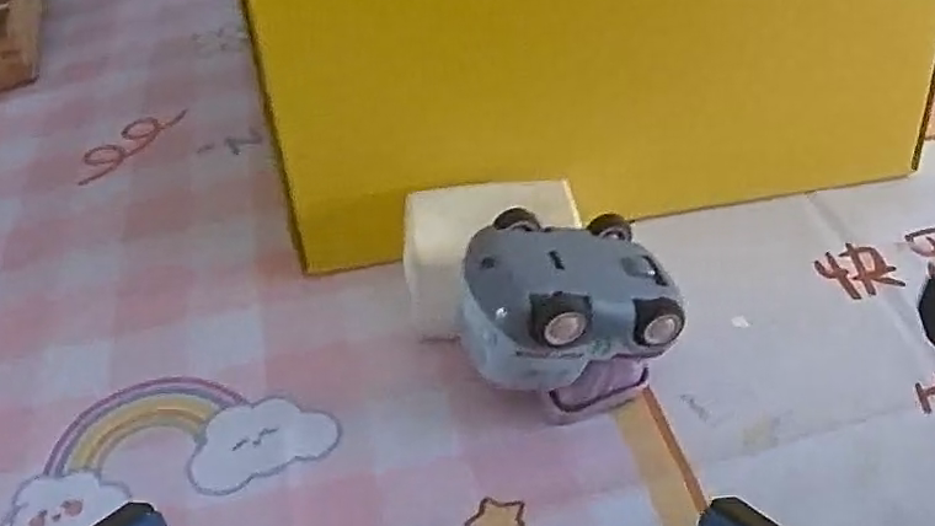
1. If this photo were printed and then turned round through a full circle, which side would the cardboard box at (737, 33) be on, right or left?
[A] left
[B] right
B
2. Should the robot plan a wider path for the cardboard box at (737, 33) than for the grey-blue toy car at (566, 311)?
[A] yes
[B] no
A
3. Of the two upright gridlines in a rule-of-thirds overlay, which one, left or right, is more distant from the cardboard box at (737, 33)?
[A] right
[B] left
B
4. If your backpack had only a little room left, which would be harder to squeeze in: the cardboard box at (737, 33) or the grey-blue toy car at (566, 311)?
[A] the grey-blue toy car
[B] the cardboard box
B
